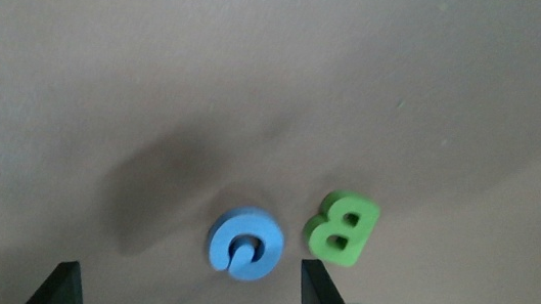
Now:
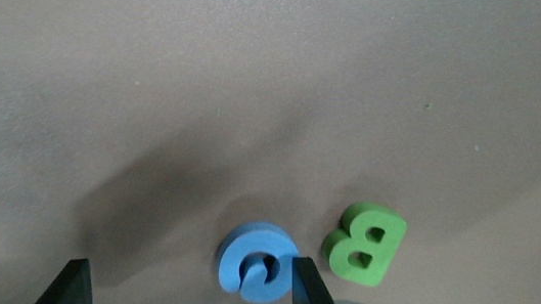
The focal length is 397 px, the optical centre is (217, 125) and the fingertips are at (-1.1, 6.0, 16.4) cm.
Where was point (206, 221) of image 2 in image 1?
[198, 206]
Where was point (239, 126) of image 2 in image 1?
[230, 120]
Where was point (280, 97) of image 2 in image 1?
[267, 95]
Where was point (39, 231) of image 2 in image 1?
[47, 213]
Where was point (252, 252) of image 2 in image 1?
[240, 234]
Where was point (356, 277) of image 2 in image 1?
[333, 258]
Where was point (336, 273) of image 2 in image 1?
[316, 254]
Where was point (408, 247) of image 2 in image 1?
[381, 231]
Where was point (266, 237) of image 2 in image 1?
[253, 221]
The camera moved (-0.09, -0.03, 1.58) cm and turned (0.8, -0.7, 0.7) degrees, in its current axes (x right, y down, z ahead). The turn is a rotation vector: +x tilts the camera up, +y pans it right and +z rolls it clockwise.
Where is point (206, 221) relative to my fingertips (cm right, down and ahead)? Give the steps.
In image 1: (198, 206)
Lens distortion: small
Without the rotation = (198, 206) rotated by (-0.8, 0.7, -0.7) degrees = (204, 212)
Parallax in y = 212 − 221 = -9 px, too small to triangulate
Estimated depth ≈ 15.6 cm
Right of the camera = (x − centre x) × depth ÷ focal length = (206 − 217) × 15.6 ÷ 397 = -0.4 cm
Down from the camera = (y − centre y) × depth ÷ focal length = (221 − 125) × 15.6 ÷ 397 = 3.8 cm
From the fingertips = (right, down, depth) − fingertips = (-0.4, 3.8, 15.6) − (-1.1, 6.0, 16.4) = (0.7, -2.2, -0.8) cm
Would closing now pinch that exact spot? no
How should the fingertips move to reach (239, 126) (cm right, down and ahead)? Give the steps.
In image 1: (230, 120)
Lens distortion: small
Without the rotation = (230, 120) rotated by (-0.8, 0.7, -0.7) degrees = (235, 125)
Parallax in x = 235 − 239 = -4 px, too small to triangulate
Estimated depth ≈ 14.8 cm
Right of the camera = (x − centre x) × depth ÷ focal length = (239 − 217) × 14.8 ÷ 397 = 0.8 cm
Down from the camera = (y − centre y) × depth ÷ focal length = (126 − 125) × 14.8 ÷ 397 = 0.0 cm
From the fingertips = (right, down, depth) − fingertips = (0.8, 0.0, 14.8) − (-1.1, 6.0, 16.4) = (1.9, -6.0, -1.6) cm
Would closing now pinch that exact spot? no
